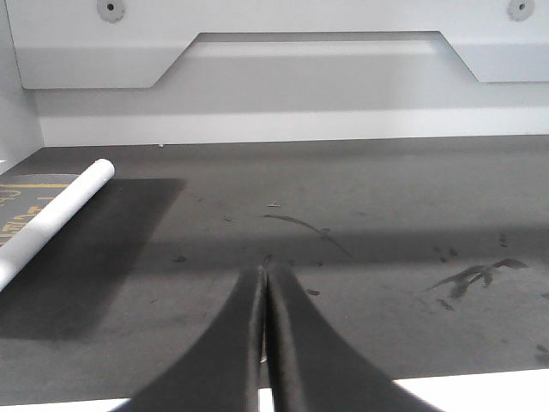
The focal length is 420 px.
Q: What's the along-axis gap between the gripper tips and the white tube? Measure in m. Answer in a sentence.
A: To be level with the white tube, the gripper must still advance 0.309m.
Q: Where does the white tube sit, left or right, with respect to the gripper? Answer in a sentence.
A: The lateral correction needed for the white tube is to the left.
